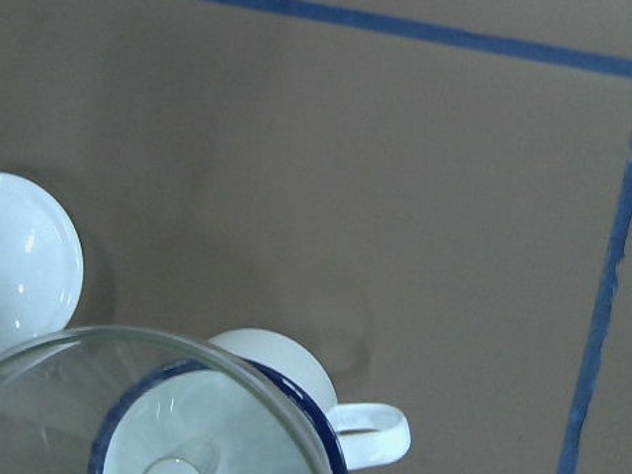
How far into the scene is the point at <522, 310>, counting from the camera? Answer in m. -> It's roughly 0.346 m from the lens.
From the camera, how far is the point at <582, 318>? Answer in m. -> Roughly 0.344 m.
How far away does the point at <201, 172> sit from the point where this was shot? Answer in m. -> I'd say 0.357 m.
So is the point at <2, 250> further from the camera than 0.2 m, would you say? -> Yes.
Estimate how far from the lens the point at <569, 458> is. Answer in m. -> I'd estimate 0.348 m.
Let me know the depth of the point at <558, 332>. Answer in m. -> That's 0.345 m.
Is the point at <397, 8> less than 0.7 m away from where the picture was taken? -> Yes.
